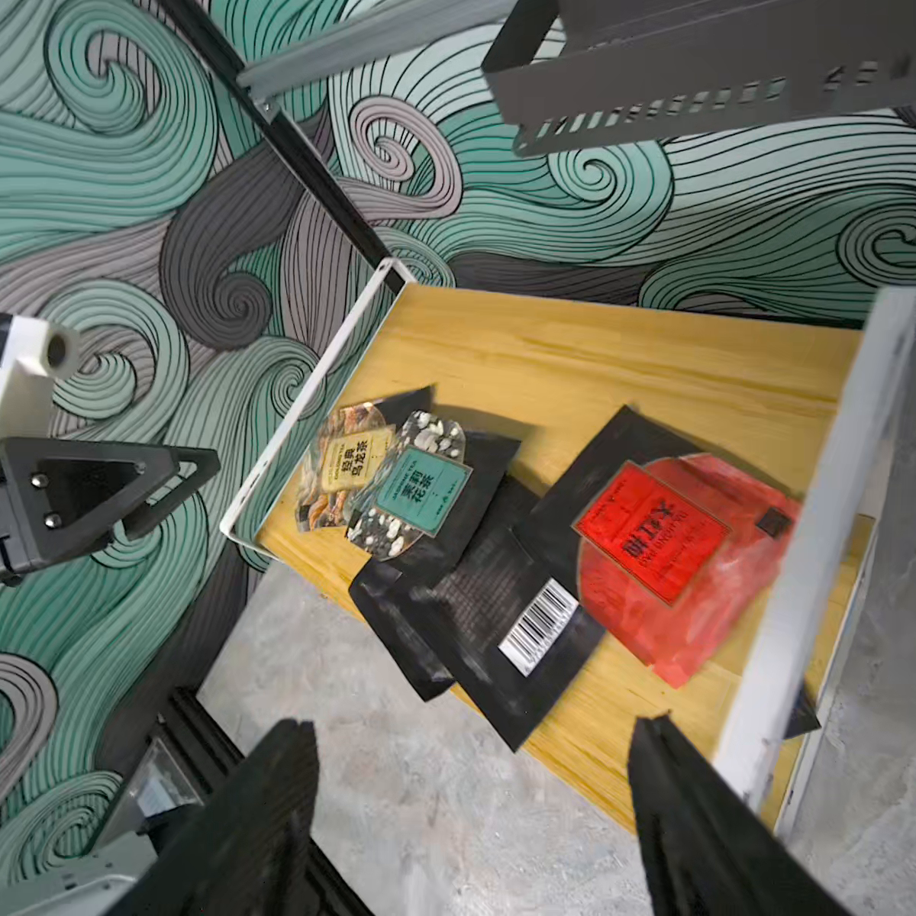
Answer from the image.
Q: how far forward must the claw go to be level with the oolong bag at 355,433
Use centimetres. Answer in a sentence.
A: In the gripper's forward direction, the gap from the tips to the oolong bag at 355,433 measures 22.6 cm.
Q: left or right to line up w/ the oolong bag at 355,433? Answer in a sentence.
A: For alignment with the oolong bag at 355,433, the direction of travel is left.
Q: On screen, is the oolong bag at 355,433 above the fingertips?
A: Yes.
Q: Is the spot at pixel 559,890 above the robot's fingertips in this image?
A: No.
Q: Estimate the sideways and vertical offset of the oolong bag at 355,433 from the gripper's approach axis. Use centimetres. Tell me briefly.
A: The gripper should go 6.8 cm left and 4.5 cm down.
